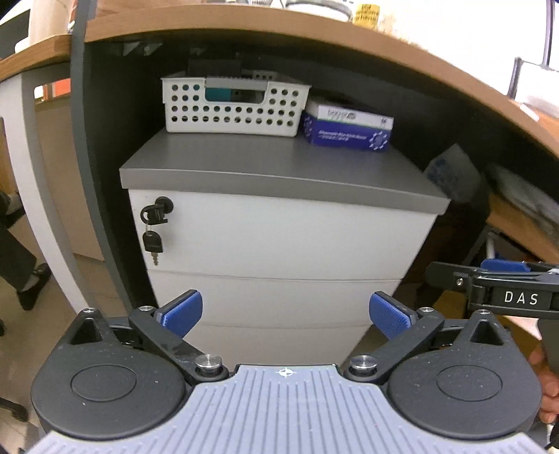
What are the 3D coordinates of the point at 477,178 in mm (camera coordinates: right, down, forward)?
(697, -184, 778)

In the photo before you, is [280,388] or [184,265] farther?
[184,265]

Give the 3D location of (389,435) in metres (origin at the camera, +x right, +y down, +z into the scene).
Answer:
(0.020, 0.041, 0.037)

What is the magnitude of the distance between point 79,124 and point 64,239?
233 millimetres

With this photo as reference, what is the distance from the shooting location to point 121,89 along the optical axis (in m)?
0.264

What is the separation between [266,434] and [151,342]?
0.052m

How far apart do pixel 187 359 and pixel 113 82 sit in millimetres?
343

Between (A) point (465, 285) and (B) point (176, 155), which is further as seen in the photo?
(B) point (176, 155)

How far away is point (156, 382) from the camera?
50 millimetres

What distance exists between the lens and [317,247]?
33.9 centimetres

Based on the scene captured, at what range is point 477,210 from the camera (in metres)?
0.565

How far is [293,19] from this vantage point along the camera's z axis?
173 millimetres

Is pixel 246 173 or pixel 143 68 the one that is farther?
pixel 143 68

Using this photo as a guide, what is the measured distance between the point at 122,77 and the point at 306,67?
59.3 centimetres

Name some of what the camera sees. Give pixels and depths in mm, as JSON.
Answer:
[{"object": "black key", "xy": [152, 241], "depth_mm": 278}]

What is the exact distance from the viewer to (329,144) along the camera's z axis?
0.369 m

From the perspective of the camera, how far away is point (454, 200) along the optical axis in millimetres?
877

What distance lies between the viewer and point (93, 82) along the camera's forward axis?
0.647 feet
